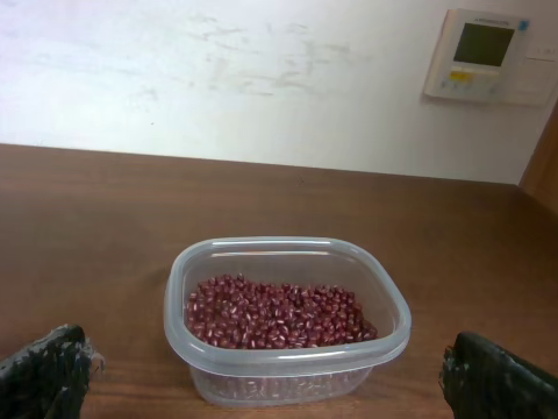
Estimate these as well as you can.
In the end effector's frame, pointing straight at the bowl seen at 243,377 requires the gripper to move down.
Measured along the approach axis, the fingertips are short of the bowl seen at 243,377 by 82 mm.
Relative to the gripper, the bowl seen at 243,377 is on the left.
